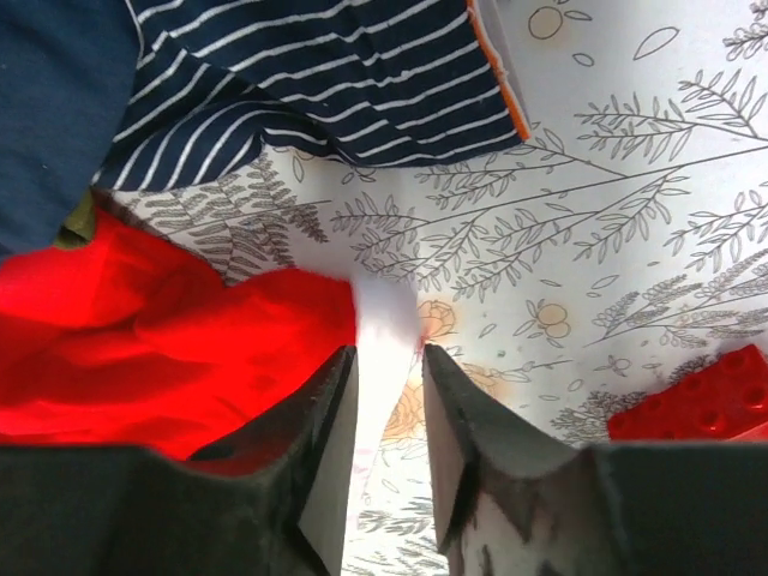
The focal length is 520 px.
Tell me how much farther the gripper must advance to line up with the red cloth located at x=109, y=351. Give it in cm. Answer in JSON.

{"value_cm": 3.0}

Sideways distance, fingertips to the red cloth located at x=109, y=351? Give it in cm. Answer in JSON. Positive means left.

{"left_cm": 10.9}

